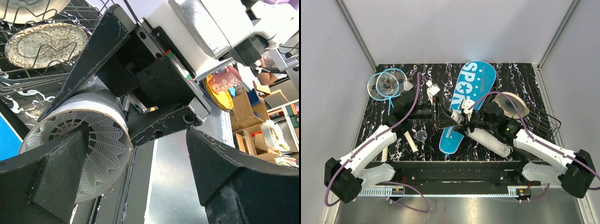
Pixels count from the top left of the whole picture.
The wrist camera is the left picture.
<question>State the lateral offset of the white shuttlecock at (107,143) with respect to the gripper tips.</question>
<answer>Left 0.020 m</answer>
